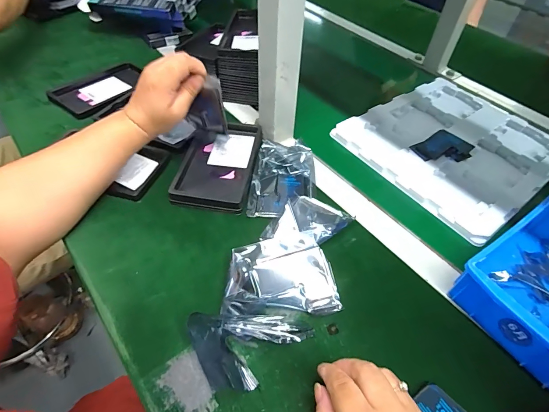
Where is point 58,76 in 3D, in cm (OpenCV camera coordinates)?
(-40.4, -24.4, 62.3)

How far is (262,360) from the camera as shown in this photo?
294 mm

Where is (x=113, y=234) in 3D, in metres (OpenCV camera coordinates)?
(-0.188, 0.034, 0.380)

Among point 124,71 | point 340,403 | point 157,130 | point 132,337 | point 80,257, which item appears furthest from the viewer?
point 124,71

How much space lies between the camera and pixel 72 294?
1.055 metres

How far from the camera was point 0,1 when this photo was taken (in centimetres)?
49.2

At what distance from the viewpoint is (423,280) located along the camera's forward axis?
0.357 meters

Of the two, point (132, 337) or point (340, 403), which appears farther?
point (132, 337)

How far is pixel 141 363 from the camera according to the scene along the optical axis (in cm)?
29.1

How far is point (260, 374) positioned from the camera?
28.7 cm

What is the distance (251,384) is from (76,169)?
0.295 metres

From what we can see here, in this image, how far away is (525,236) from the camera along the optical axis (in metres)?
0.401

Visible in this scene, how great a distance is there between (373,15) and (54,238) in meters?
1.014

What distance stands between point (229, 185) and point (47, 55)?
1.708 feet

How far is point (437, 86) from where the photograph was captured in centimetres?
64.5

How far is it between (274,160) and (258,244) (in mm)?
161

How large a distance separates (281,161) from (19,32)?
664mm

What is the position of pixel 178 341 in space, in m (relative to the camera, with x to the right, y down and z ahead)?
(-0.090, 0.129, 0.303)

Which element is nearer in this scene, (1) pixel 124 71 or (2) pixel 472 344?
(2) pixel 472 344

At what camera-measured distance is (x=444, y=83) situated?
651 mm

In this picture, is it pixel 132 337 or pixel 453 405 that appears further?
pixel 132 337

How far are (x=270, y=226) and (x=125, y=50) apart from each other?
55.8cm

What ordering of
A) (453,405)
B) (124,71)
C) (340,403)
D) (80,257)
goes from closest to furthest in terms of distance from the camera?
1. (340,403)
2. (453,405)
3. (80,257)
4. (124,71)
